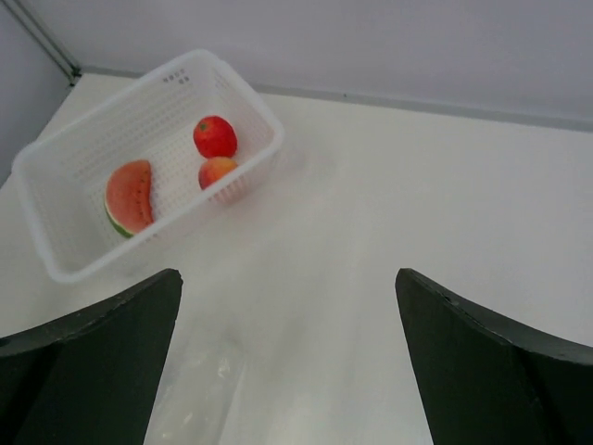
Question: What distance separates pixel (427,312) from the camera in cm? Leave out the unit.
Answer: 12

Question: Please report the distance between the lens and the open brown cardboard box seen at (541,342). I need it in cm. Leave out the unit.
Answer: not in frame

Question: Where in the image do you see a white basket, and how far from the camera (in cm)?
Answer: (56,213), 52 cm

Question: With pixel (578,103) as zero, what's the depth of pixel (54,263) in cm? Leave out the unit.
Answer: -7

